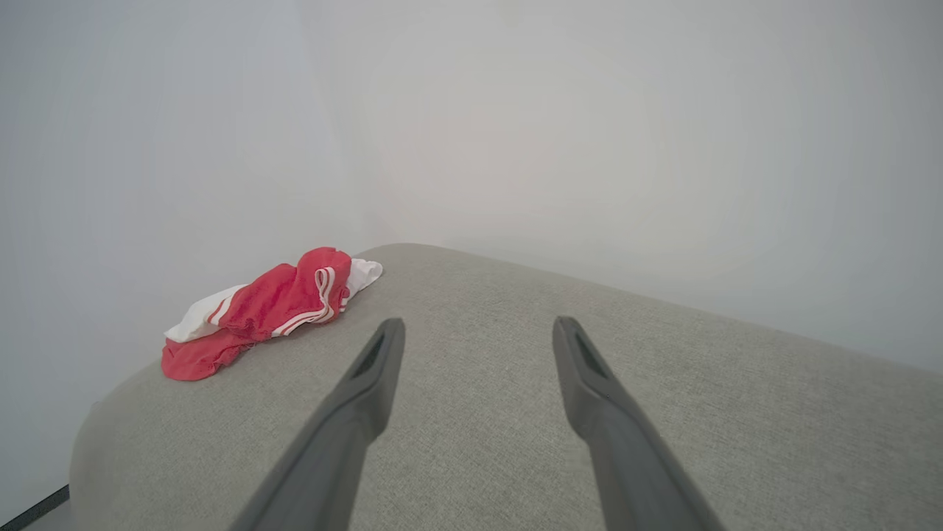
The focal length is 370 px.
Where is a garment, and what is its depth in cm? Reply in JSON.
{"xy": [250, 314], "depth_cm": 39.1}
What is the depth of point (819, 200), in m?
0.376
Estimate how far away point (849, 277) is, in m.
0.385
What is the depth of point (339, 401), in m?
0.077
